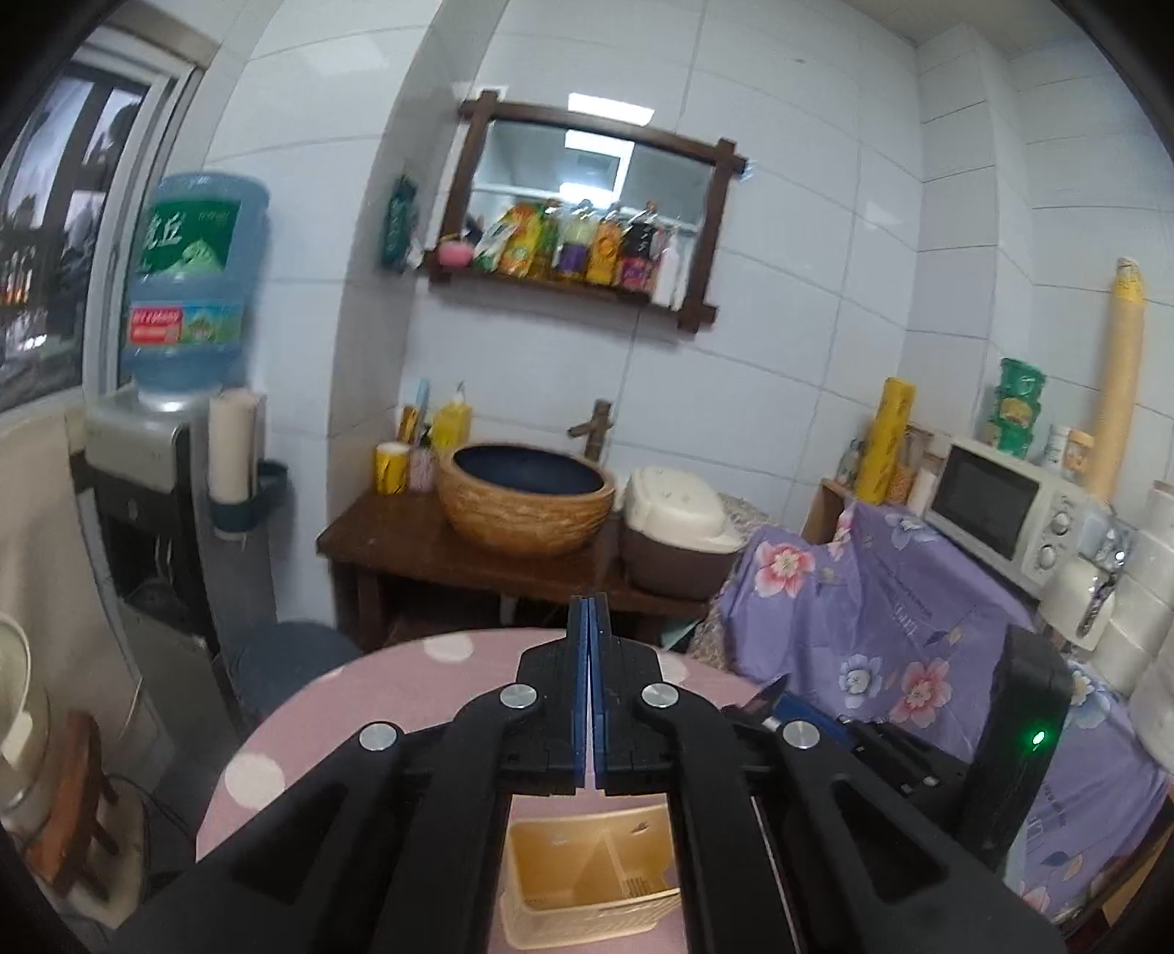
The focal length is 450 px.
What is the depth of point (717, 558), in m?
0.79
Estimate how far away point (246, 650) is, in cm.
70.4
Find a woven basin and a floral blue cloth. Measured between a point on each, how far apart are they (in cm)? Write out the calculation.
Woven basin: pixel (511, 498), depth ≈ 78.9 cm
Floral blue cloth: pixel (882, 621), depth ≈ 88.9 cm
Difference in the image plane ≈ 89.6 cm
Depth difference = 88.9 − 78.9 = 10.0 cm
Distance = √(difference in the image plane² + depth difference²) = √(89.6² + 10.0²) = 90.2 cm
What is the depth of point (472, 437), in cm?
117.6
